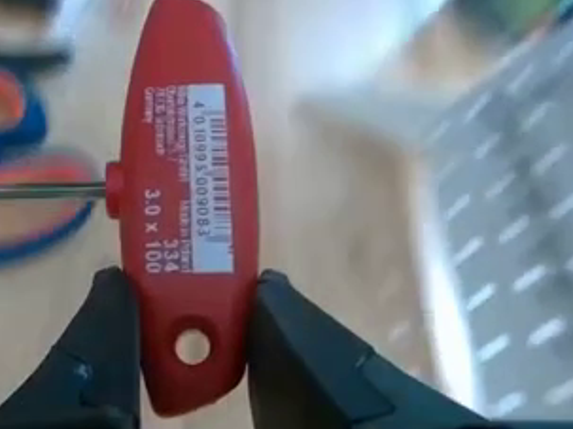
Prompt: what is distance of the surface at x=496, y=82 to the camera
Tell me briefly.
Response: The distance between the lens and the surface at x=496, y=82 is 34.4 centimeters.

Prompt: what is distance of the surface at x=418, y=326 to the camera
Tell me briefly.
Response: The distance between the lens and the surface at x=418, y=326 is 32.5 centimeters.

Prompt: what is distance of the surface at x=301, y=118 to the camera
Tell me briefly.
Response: The distance between the lens and the surface at x=301, y=118 is 35.0 centimeters.

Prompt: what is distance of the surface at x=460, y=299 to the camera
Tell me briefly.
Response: The distance between the lens and the surface at x=460, y=299 is 32.1 centimeters.

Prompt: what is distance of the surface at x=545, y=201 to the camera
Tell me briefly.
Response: The distance between the lens and the surface at x=545, y=201 is 30.2 centimeters.

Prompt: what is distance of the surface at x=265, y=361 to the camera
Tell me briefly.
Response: The distance between the lens and the surface at x=265, y=361 is 9.2 centimeters.

